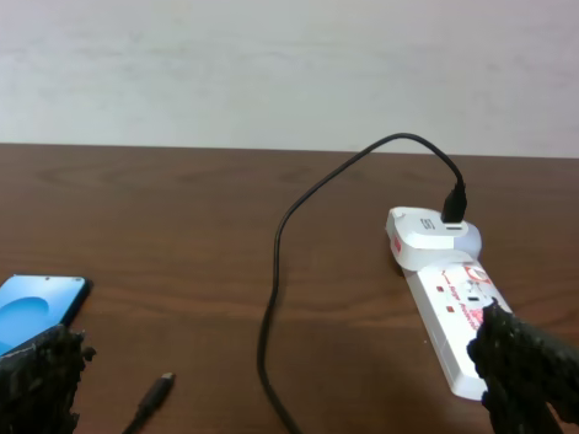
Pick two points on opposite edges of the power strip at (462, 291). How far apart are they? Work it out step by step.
Actual size: about 6.2 cm
Opposite edges: (420, 310), (491, 280)
Size in the image = sqrt((491 - 420)^2 + (310 - 280)^2) = 77 px
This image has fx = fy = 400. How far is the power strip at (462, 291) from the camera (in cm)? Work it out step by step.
Depth = focal length * actual size / size in the image = 400 * 6.2 / 77 = 32.2 cm
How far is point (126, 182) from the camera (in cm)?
51.6
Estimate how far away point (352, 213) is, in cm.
45.7
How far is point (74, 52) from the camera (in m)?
0.551
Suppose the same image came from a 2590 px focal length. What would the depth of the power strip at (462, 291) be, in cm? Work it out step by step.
Depth = focal length * actual size / size in the image = 2590 * 6.2 / 77 = 208.5 cm
